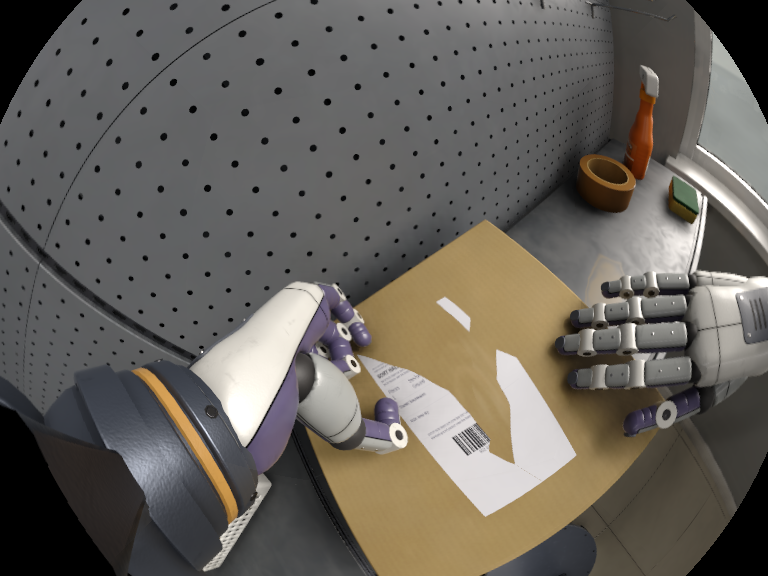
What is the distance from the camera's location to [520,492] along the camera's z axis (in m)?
0.104

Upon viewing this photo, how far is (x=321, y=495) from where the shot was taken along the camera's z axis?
22.4 centimetres

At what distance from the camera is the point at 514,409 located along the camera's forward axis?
0.136 metres

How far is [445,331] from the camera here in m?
0.185

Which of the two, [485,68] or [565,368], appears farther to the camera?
[485,68]

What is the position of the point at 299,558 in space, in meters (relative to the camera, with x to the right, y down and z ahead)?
(-0.108, 0.346, 0.172)

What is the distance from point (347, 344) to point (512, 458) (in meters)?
0.139

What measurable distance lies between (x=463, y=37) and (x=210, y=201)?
24.5 cm

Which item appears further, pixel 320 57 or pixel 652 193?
pixel 652 193

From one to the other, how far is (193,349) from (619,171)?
25.87 inches

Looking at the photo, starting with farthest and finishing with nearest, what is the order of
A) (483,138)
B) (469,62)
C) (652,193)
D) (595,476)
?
(652,193), (483,138), (469,62), (595,476)

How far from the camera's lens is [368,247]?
240 millimetres

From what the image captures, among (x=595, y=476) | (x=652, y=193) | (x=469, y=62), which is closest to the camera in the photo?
(x=595, y=476)

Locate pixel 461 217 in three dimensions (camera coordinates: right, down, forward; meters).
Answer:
(0.092, -0.083, 0.280)

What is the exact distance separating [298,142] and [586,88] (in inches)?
18.86

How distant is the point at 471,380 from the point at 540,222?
288mm

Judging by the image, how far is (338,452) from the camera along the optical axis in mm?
159

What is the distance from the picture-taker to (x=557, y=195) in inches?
13.12

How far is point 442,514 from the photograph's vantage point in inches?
4.44

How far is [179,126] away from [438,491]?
0.928 feet

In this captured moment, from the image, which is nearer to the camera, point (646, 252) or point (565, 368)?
point (565, 368)

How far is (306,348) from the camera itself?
102 millimetres

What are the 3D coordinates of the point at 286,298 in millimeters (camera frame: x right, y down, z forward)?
(-47, 5, 114)
